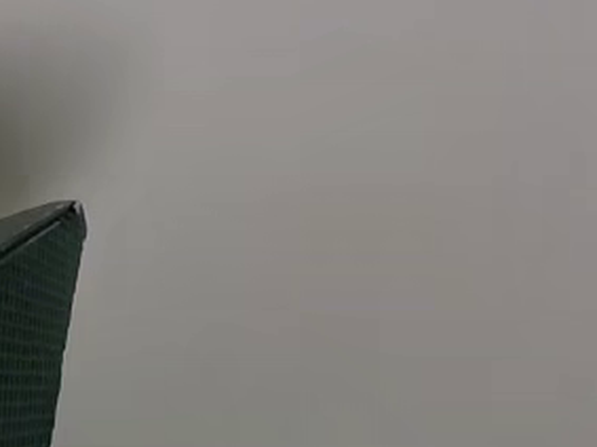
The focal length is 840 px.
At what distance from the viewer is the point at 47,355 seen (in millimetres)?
90

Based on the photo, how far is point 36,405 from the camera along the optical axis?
87 millimetres

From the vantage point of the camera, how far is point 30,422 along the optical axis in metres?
0.084

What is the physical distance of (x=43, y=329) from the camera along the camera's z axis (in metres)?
0.089
